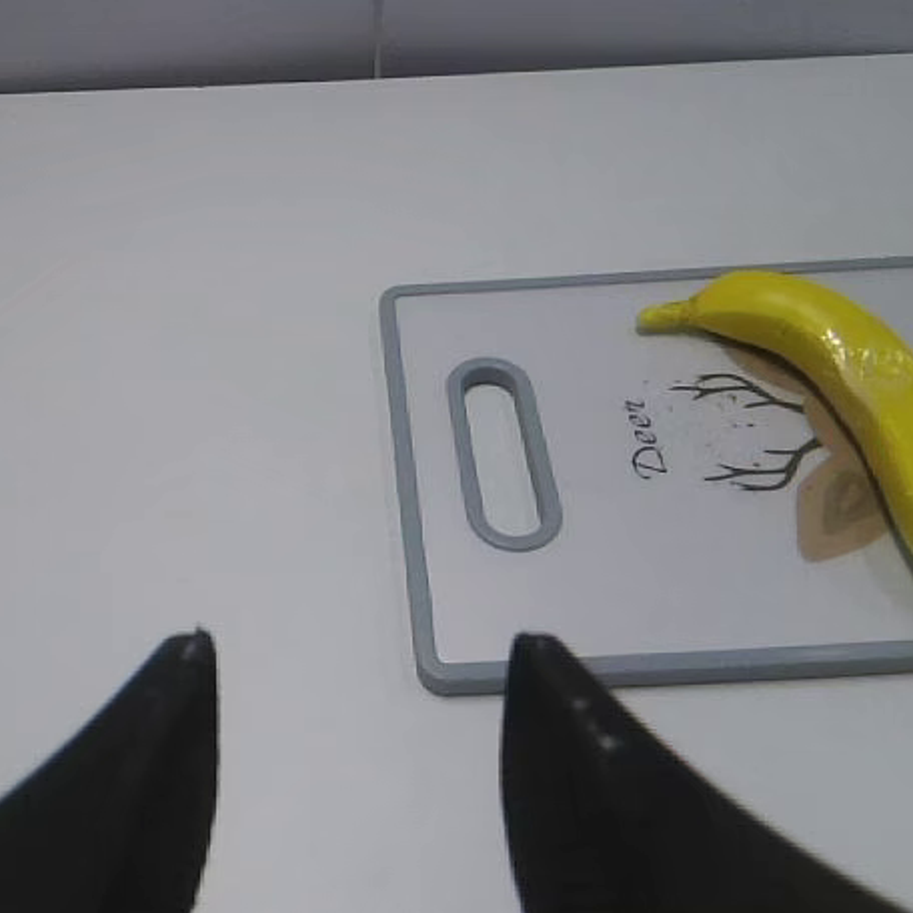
* **the cutting board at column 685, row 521 fingertip range:** 0.326 meters
* **the plastic banana distance from viewpoint:** 0.404 meters
* **the plastic banana lateral offset from jaws:** 0.225 meters right
